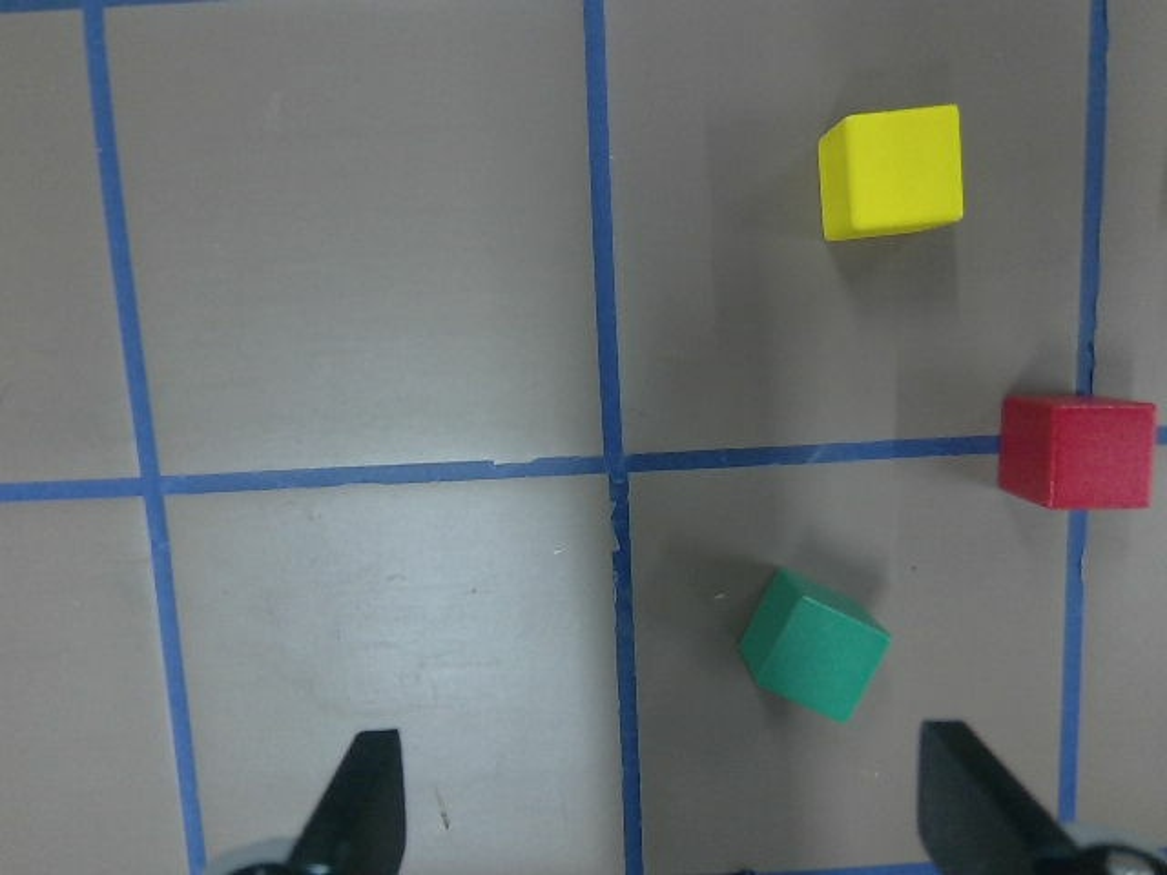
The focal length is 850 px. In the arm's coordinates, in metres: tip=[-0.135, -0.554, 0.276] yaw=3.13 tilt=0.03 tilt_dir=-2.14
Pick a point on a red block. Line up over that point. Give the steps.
Red block: at (1076, 454)
Spot straight below the gripper: (608, 503)
Gap right in the image ≈ 0.214 m
Gap up in the image ≈ 0.026 m
Image right, in the arm's axes = (cos(yaw), sin(yaw)) = (cos(3.13), sin(3.13)) = (-1.000, 0.012)
Image up, in the arm's axes = (-sin(yaw), cos(yaw)) = (-0.012, -1.000)
Move = gap right × image right + gap up × image up = 0.214 × (-1.000, 0.012) + 0.026 × (-0.012, -1.000) = (-0.214, -0.023) m
New position = tip + move = (-0.135, -0.554) + (-0.214, -0.023) = (-0.349, -0.577) m
Distance to move = √((-0.214)² + (-0.023)²) = 0.215 m
Lined up already (within 0.02 m)? 0.215 ≥ 0.02, so no
